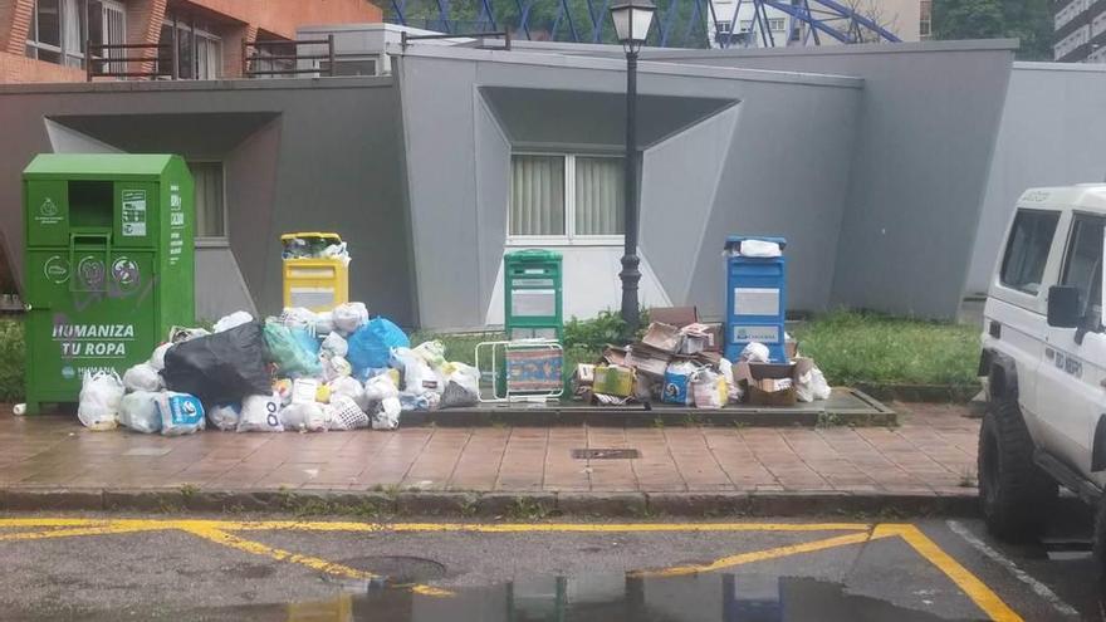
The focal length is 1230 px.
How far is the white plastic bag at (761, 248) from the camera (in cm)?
1203.1
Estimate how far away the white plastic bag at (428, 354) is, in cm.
1145.7
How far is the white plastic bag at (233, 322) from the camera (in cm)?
1146.1
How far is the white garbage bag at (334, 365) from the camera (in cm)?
1115.6
